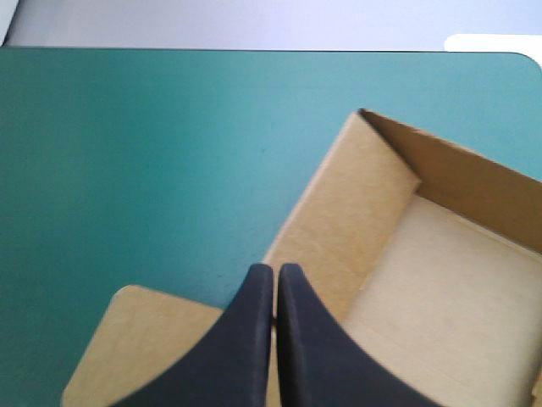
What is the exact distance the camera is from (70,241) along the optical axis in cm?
45.3

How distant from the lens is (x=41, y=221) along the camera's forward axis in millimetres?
466

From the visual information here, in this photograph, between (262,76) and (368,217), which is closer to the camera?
(368,217)

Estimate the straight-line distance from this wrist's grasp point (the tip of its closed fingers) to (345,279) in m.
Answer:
0.256

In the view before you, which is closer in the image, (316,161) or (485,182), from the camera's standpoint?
(485,182)

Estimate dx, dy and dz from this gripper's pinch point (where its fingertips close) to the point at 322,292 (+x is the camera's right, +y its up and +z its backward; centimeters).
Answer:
(4.1, -5.6, -21.8)

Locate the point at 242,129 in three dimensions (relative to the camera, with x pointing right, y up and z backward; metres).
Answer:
(-0.032, 0.063, -0.484)

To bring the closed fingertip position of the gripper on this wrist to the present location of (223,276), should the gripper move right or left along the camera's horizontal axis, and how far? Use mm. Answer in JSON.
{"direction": "left", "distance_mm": 48}

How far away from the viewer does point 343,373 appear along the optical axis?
6.9 cm

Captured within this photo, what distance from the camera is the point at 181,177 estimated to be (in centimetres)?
46.9

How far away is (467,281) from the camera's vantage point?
392 mm

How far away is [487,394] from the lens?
35.7 centimetres

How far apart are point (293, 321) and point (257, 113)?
41.9 cm

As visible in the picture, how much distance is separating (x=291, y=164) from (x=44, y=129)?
1.009 ft

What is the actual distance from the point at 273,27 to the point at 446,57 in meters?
0.210

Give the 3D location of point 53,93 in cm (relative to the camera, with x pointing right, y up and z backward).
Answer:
(-27.5, 11.4, -53.6)

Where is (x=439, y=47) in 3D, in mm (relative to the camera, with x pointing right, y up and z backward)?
(199, 160, -496)

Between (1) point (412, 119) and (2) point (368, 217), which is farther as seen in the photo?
(1) point (412, 119)

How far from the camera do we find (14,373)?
0.405 m

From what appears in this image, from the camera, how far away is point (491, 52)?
1.592ft

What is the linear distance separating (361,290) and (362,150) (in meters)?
0.140

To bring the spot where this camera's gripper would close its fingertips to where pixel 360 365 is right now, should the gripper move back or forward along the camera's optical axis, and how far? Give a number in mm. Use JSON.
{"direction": "back", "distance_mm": 50}

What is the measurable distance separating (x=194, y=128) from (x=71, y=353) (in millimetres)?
264

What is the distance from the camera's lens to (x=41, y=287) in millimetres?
437

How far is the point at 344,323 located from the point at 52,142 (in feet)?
1.293
